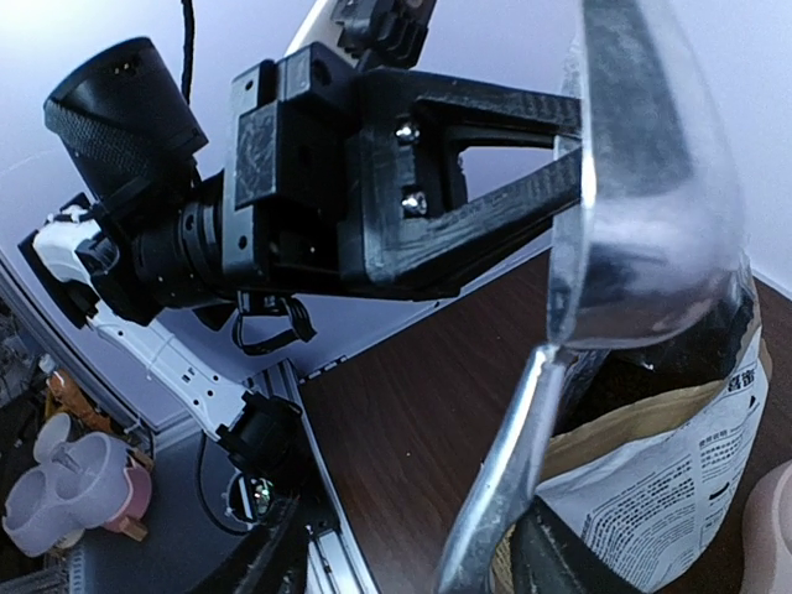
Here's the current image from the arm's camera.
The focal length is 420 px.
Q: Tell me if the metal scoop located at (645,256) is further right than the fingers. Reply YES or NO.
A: YES
